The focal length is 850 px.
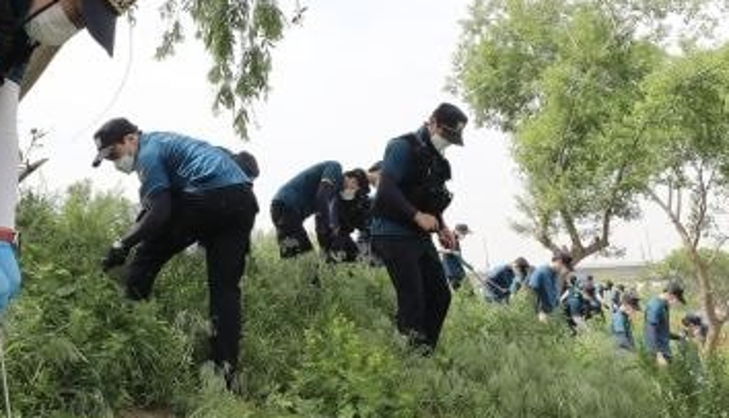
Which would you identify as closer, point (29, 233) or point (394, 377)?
point (394, 377)

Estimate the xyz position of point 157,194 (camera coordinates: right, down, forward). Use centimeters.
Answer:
(-111, -8, 450)

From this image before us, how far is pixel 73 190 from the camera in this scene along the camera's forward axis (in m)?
6.64

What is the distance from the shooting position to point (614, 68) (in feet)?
80.2

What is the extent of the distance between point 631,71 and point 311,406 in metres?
22.3

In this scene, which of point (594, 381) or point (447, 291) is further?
point (447, 291)

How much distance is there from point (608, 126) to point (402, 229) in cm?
1846

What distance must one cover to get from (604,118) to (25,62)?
75.1ft

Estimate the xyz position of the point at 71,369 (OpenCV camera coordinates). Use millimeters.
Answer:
(-1302, 713, 3719)

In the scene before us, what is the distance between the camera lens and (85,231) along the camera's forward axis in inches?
230

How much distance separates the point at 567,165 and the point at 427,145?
19470 mm

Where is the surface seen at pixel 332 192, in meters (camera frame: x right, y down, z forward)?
(-0.30, -0.15, 7.77)

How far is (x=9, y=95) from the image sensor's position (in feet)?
7.68

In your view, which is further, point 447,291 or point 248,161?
point 248,161

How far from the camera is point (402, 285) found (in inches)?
222

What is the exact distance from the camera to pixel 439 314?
19.4 ft

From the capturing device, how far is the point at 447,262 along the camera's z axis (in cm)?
1142

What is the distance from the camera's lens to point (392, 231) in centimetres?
558

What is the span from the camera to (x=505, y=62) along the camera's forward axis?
26286 mm

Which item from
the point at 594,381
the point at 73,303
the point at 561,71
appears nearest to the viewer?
the point at 73,303

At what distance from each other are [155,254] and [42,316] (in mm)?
1063

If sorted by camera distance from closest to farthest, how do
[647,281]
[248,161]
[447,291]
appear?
[447,291] < [248,161] < [647,281]

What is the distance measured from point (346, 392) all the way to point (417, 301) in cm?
159
